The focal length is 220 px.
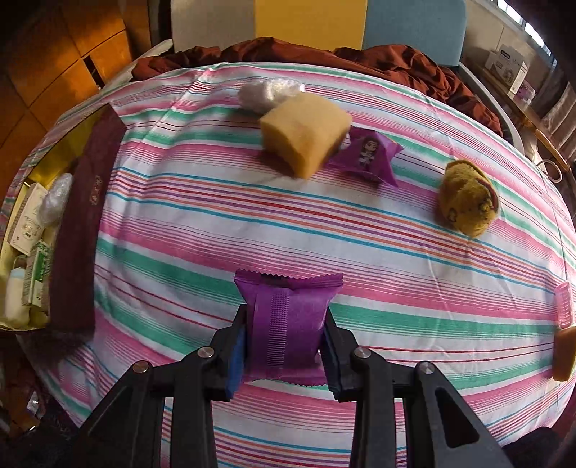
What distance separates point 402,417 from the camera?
4.23 inches

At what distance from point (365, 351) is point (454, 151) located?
0.264 m

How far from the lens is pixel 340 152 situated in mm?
158

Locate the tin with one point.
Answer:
(77, 230)

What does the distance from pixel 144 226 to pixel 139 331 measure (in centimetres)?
8.5

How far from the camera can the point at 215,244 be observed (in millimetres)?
151

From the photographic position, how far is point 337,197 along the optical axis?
0.164 metres

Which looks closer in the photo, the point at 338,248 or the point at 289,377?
the point at 289,377

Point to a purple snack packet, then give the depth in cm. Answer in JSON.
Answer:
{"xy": [286, 320], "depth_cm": 9.4}

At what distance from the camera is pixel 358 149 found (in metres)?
0.152

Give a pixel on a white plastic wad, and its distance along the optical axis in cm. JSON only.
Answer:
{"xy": [268, 94], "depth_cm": 17.4}

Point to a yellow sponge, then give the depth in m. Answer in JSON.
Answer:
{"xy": [304, 135], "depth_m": 0.145}

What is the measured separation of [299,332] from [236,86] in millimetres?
289

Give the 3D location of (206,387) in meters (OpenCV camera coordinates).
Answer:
(-0.026, 0.047, 0.062)

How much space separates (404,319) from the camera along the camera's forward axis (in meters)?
0.132

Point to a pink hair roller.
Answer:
(564, 304)

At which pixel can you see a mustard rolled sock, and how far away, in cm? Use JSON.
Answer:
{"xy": [468, 198], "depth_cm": 12.4}

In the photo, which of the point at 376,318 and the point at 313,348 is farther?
the point at 376,318

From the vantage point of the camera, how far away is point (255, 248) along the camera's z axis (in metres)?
0.150

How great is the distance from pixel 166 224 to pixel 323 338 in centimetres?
14.1

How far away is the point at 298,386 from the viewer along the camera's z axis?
11.8cm

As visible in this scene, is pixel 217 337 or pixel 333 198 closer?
pixel 217 337

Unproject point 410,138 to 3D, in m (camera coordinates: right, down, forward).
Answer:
(0.140, -0.124, 0.191)
